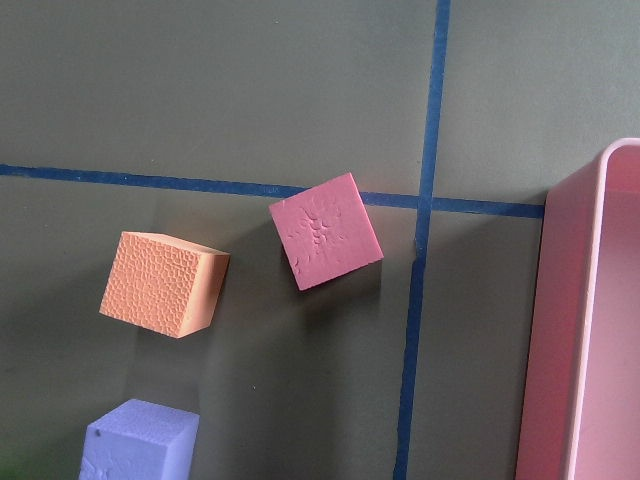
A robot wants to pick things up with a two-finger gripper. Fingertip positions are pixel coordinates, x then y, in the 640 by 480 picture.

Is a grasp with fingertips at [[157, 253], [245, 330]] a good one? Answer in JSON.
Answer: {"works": false, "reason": "finger_hits_object"}

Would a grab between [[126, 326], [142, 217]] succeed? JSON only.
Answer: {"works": true}

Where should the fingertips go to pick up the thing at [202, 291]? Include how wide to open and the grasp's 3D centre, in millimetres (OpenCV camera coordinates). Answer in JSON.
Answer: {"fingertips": [[167, 223], [173, 340]], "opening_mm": 88, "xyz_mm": [-112, 32, 345]}

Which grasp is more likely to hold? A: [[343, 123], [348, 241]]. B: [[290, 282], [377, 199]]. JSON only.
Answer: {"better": "B", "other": "finger_hits_object"}

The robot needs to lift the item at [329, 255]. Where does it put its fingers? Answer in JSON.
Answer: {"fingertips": [[278, 254], [382, 212]]}

